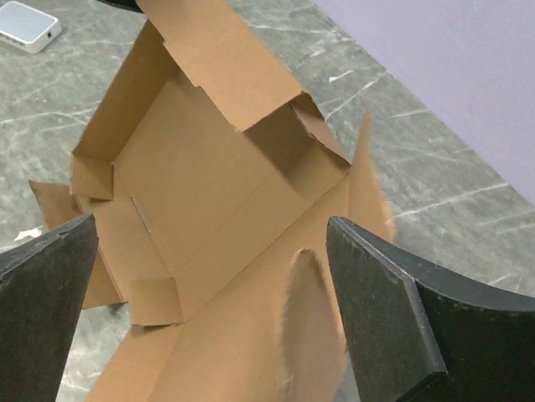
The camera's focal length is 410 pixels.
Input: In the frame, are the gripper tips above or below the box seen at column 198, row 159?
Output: below
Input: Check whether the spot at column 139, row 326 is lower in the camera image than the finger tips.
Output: yes
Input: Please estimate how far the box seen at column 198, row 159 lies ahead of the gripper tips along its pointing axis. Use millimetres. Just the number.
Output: 223
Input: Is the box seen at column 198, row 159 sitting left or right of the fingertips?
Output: left
